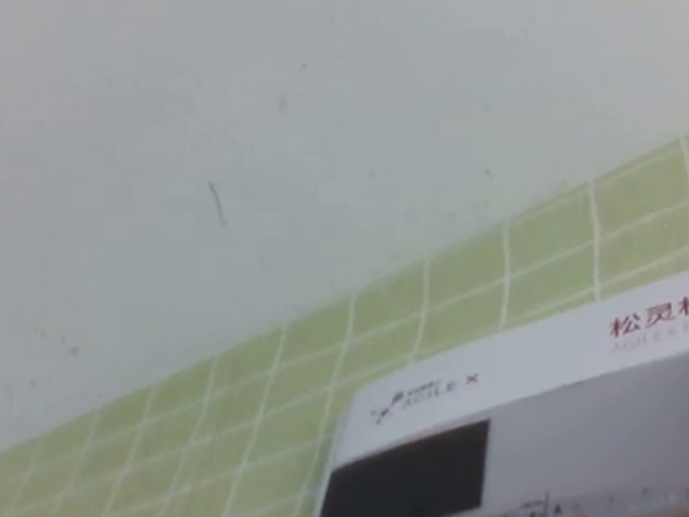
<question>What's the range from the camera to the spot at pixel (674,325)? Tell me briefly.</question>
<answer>Depth: 457 millimeters.</answer>
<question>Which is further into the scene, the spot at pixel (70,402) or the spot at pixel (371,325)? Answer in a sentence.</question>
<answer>I think the spot at pixel (70,402).</answer>
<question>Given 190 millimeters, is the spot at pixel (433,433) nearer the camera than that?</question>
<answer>No.</answer>
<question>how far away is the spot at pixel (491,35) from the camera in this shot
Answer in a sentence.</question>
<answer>It's about 577 millimeters away.</answer>
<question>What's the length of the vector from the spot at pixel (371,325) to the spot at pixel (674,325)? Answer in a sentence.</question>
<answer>That's roughly 181 millimeters.</answer>
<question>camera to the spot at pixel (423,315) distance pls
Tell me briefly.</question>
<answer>Close to 578 millimeters.</answer>
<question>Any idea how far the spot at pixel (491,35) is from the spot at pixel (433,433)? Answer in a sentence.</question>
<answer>I'd say 208 millimeters.</answer>
